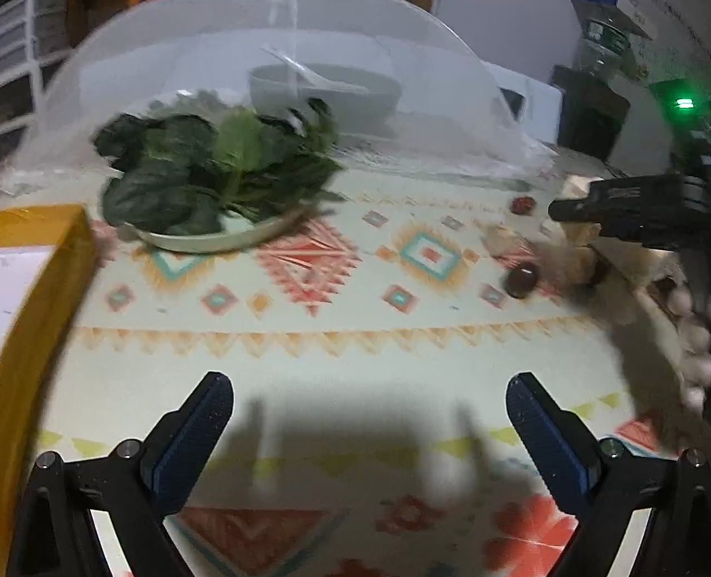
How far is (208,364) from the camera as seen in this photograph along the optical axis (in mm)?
163

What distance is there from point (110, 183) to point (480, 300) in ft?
0.982

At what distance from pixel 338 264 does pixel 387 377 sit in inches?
3.55

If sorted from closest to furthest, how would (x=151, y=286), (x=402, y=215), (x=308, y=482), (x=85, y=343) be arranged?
(x=308, y=482), (x=85, y=343), (x=151, y=286), (x=402, y=215)

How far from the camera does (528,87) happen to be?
75.0cm

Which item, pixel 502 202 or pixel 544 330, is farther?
pixel 502 202

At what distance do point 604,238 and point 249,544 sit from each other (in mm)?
383

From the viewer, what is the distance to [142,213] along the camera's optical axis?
18.0 centimetres

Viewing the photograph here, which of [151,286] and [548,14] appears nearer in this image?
[151,286]

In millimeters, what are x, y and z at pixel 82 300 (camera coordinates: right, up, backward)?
(-183, -10, -173)

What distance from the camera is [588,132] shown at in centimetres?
112.7

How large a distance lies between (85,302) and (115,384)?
0.237ft

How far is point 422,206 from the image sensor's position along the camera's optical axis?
30.5 centimetres

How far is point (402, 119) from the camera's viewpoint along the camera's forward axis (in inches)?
12.89

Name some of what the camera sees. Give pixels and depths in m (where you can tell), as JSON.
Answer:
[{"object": "yellow-rimmed box", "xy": [25, 302]}, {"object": "white mesh food cover", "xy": [285, 68]}, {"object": "dark date", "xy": [522, 280], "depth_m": 0.222}]

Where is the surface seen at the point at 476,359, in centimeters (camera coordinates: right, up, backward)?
(7.1, -4.2, -18.9)

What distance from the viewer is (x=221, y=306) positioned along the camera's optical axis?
19.2 centimetres

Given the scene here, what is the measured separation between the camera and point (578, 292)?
0.249 meters
